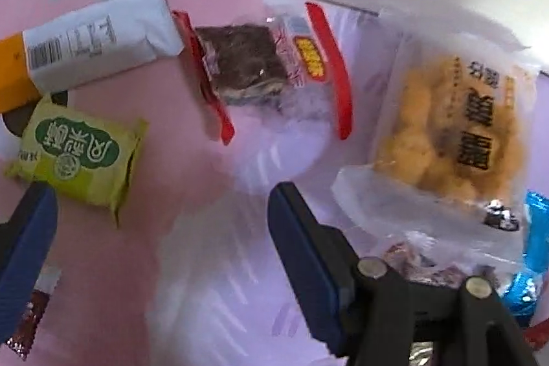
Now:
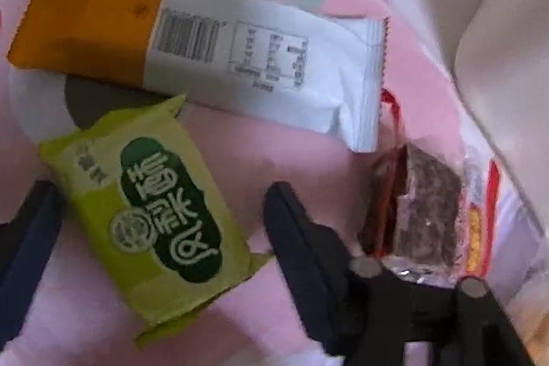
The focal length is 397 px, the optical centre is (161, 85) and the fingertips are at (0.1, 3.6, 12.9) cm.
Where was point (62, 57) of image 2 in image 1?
out of view
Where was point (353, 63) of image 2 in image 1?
[149, 10]
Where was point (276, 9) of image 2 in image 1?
[87, 11]
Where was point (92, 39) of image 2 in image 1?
[1, 85]
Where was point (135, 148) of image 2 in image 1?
[40, 129]
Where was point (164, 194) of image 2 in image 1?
[67, 138]
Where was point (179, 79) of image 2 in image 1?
[53, 77]
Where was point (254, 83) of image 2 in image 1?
[89, 55]
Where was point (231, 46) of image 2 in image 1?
[68, 44]
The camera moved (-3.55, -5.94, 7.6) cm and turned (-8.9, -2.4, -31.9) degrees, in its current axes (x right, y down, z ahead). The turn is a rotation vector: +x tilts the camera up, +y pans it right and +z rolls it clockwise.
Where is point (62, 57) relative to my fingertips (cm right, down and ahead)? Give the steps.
In image 1: out of view, so can't triangulate
Depth by eye ≈ 12.8 cm
Right of the camera = (x - centre x) * depth / focal length = (62 - 161) * 12.8 / 397 = -3.2 cm
Down from the camera = (y - centre y) * depth / focal length = (57 - 85) * 12.8 / 397 = -0.9 cm
Offset = (right, down, depth) - fingertips = (-3.2, -0.9, 12.8) - (0.1, 3.6, 12.9) = (-3.3, -4.5, -0.1) cm
If I closed now, would that point be between the fingertips? no
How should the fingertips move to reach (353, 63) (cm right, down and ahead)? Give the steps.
In image 1: (149, 10)
Lens distortion: too large to triangulate
Depth by eye ≈ 12.4 cm
Right of the camera ≈ 6.5 cm
Down from the camera ≈ -0.7 cm
Offset = (right, down, depth) - fingertips = (6.5, -0.7, 12.4) - (0.1, 3.6, 12.9) = (6.4, -4.3, -0.5) cm
If I closed now, would that point be between the fingertips? no
